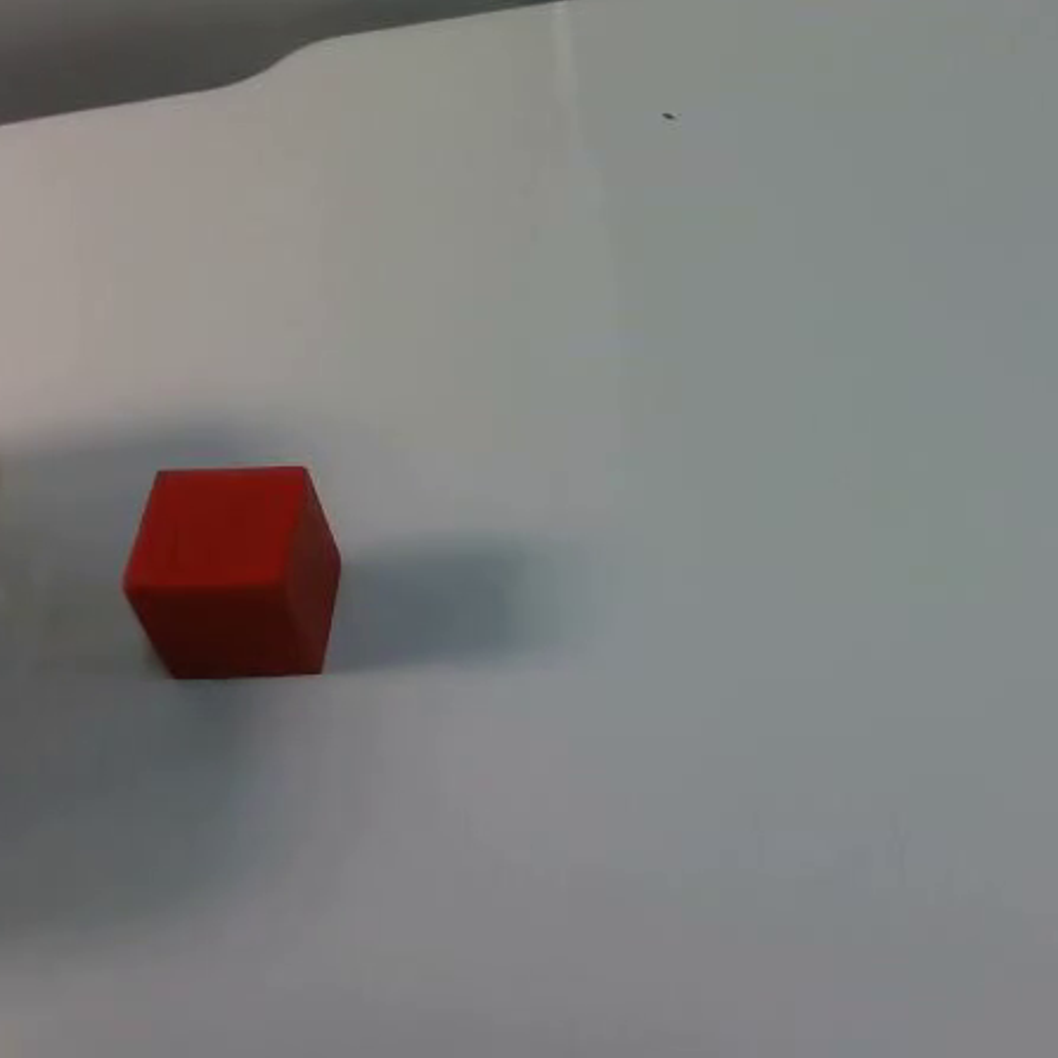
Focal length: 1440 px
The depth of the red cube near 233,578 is 45 centimeters.
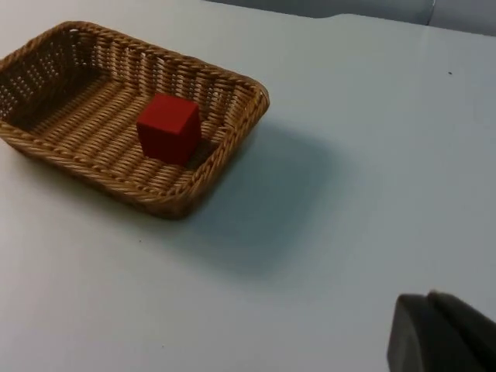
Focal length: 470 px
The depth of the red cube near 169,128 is 49 centimeters.
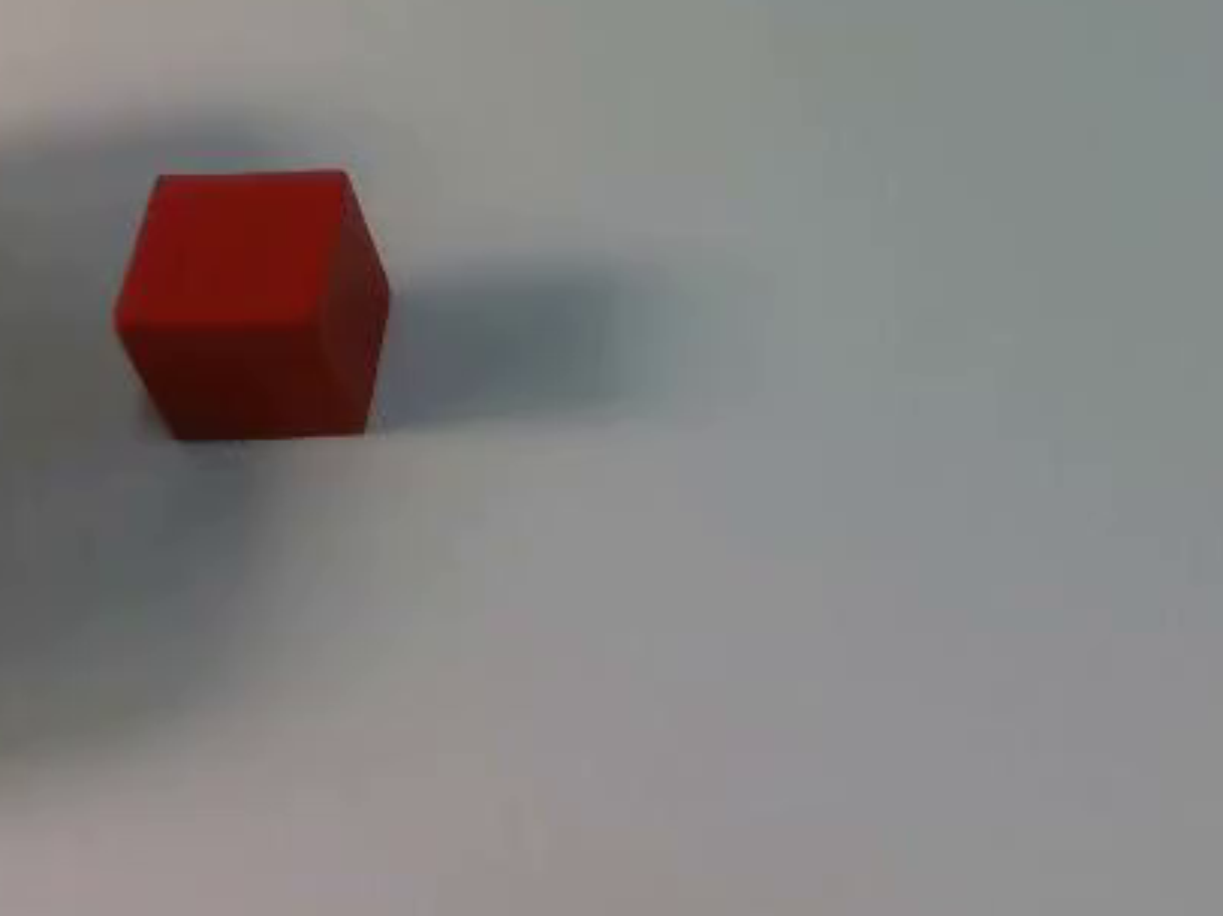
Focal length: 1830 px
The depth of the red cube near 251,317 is 44 centimeters.
